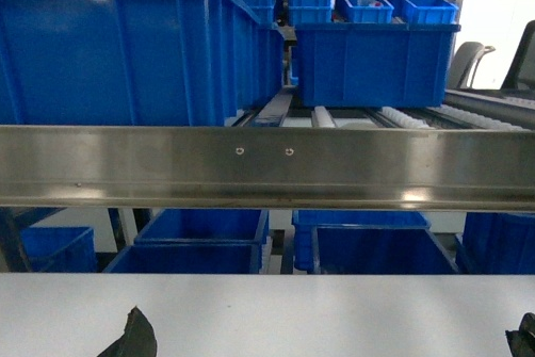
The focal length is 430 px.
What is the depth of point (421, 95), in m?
0.954
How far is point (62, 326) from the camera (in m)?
0.478
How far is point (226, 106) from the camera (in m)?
0.583
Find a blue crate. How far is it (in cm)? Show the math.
Position in the image: (356, 64)
Endpoints: (300, 65), (448, 65)
Apparent size = 448 - 300 = 148 px
Physical size ~ 31.9 cm
Depth = focal length * physical size / apparent size = 430 * 31.9 / 148 = 92.7 cm
